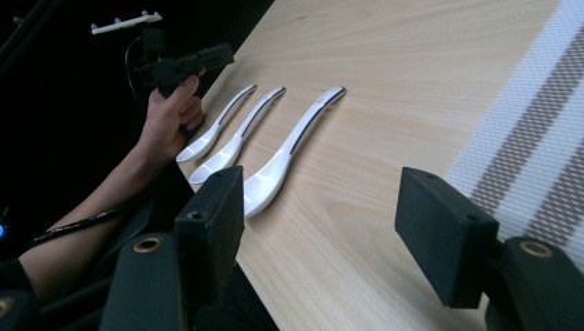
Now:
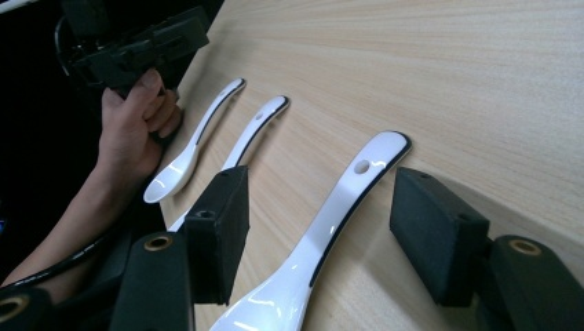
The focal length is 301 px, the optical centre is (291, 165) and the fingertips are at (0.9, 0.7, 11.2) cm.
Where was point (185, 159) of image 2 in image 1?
[209, 134]
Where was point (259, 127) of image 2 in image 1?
[263, 104]
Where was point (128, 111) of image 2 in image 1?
[171, 103]
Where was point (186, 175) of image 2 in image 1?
[209, 144]
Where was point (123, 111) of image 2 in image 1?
[166, 103]
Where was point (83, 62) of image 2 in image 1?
[147, 67]
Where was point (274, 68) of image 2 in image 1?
[277, 75]
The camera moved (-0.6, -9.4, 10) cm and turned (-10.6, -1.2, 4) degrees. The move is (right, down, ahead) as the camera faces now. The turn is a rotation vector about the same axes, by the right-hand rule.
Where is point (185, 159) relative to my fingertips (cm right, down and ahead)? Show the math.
Same point in image 1: (209, 134)
Lens distortion: small
Without the rotation = (209, 134) rotated by (10.6, 1.2, -4) degrees = (209, 82)
Shift in y = 82 − 159 = -77 px
Pixels from centre = 82 − 165 = -83 px
Depth = (focal length × move down − pixels from centre × move ahead) / shift = (301 × (-9.4) − (-83) × 10) / (-77) = (-2829.4 − (-830)) / (-77) = -1999.4 / (-77) = 26.0 cm
Right of the camera = (x − centre x) × depth / focal length = (185 − 291) × 26.0 / 301 = -9.2 cm
Down from the camera = (y − centre y) × depth / focal length = (159 − 165) × 26.0 / 301 = -0.5 cm
Offset = (right, down, depth) − fingertips = (-9.2, -0.5, 26.0) − (0.9, 0.7, 11.2) = (-10.1, -1.2, 14.8) cm
Is that point where the fingertips would close? no
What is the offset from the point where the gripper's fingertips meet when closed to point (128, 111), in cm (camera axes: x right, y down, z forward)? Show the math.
Same point in image 1: (171, 103)
Lens distortion: small
Without the rotation = (171, 103) rotated by (10.6, 1.2, -4) degrees = (166, 52)
Shift in y = 52 − 111 = -59 px
Pixels from centre = 52 − 165 = -113 px
Depth = (focal length × move down − pixels from centre × move ahead) / shift = (301 × (-9.4) − (-113) × 10) / (-59) = (-2829.4 − (-1130)) / (-59) = -1699.4 / (-59) = 28.8 cm
Right of the camera = (x − centre x) × depth / focal length = (128 − 291) × 28.8 / 301 = -15.6 cm
Down from the camera = (y − centre y) × depth / focal length = (111 − 165) × 28.8 / 301 = -5.2 cm
Offset = (right, down, depth) − fingertips = (-15.6, -5.2, 28.8) − (0.9, 0.7, 11.2) = (-16.5, -5.9, 17.6) cm
Is that point where the fingertips would close? no
